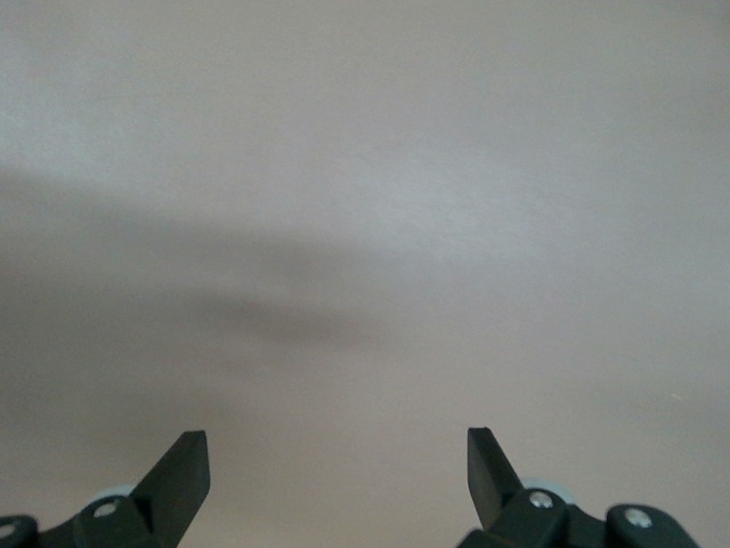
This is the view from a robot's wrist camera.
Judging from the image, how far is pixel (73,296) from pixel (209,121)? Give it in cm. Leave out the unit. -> 24.5
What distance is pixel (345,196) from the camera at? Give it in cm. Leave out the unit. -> 46.6
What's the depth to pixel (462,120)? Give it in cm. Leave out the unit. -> 45.5
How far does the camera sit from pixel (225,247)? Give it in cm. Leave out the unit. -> 47.4
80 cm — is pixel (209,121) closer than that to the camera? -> yes
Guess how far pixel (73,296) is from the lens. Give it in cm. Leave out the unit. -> 48.4
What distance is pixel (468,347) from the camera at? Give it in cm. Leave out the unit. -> 48.3
